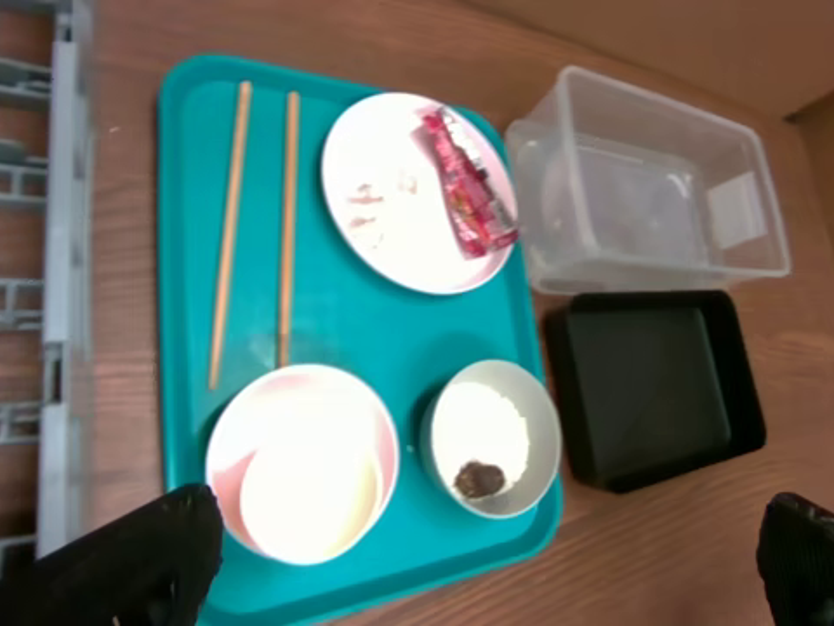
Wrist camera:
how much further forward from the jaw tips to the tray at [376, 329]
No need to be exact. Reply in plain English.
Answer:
To be level with the tray at [376, 329], the gripper must still advance 33 cm.
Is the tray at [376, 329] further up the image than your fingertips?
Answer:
Yes.
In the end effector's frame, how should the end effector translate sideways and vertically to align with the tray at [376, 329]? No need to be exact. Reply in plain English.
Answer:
To line the gripper up with the tray at [376, 329] in its own frame, it should move 9 cm to the left and 14 cm down.
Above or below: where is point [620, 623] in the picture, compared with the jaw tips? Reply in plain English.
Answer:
Point [620, 623] appears below the jaw tips in the picture.
